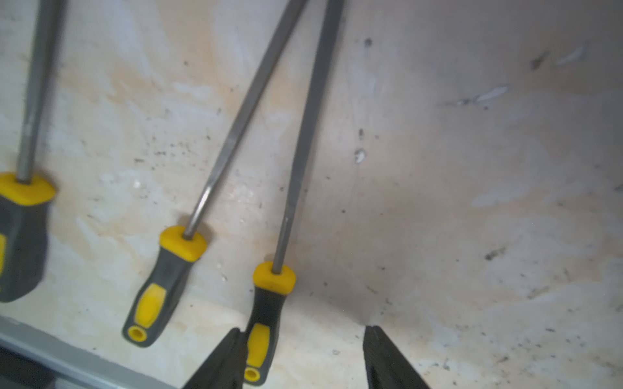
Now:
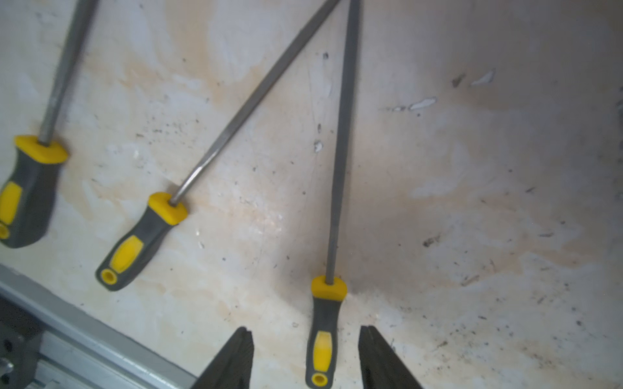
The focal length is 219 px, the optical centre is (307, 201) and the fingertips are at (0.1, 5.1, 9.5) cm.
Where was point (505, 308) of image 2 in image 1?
[577, 319]
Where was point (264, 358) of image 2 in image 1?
[301, 386]
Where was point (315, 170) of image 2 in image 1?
[356, 184]
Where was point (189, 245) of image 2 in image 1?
[209, 279]
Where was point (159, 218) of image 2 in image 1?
[176, 257]
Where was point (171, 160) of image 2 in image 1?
[181, 186]
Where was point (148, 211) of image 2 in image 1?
[162, 252]
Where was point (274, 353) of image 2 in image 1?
[313, 382]
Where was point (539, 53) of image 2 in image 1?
out of view
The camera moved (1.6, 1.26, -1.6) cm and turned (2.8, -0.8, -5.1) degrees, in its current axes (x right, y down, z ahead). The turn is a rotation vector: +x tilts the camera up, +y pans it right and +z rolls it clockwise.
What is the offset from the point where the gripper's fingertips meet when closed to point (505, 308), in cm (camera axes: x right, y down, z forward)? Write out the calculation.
Same point in image 1: (577, 319)
Lens distortion: small
With the camera's turn undone = (577, 319) rotated by (-2.8, 0.8, 5.1) degrees = (581, 361)
Shift in x = 581 - 505 = 76 px
Pixels from centre = 581 - 307 = 274 px
Depth = (focal length * move right - pixels from centre * move ahead) / shift = (219 * 1.6 - 274 * (-1.6)) / 76 = (350.4 - (-438.4)) / 76 = 788.8 / 76 = 10.4 cm
Right of the camera: about 9.4 cm
Down from the camera: about 4.7 cm
Offset = (right, down, depth) - fingertips = (9.4, 4.7, 10.4) - (0.1, 5.1, 9.5) = (9.3, -0.4, 0.9) cm
Between the fingers? no
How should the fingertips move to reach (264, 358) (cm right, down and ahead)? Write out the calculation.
Same point in image 1: (301, 386)
Lens distortion: small
With the camera's turn undone = (301, 386) rotated by (-2.8, 0.8, 5.1) degrees = (286, 404)
Shift in y = 404 - 358 = 46 px
Pixels from centre = 404 - 201 = 203 px
Depth = (focal length * move down - pixels from centre * move ahead) / shift = (219 * 1.26 - 203 * (-1.6)) / 46 = (275.94 - (-324.8)) / 46 = 600.74 / 46 = 13.1 cm
Right of the camera: about -2.6 cm
Down from the camera: about 8.8 cm
Offset = (right, down, depth) - fingertips = (-2.6, 8.8, 13.1) - (0.1, 5.1, 9.5) = (-2.7, 3.7, 3.6) cm
Between the fingers? no
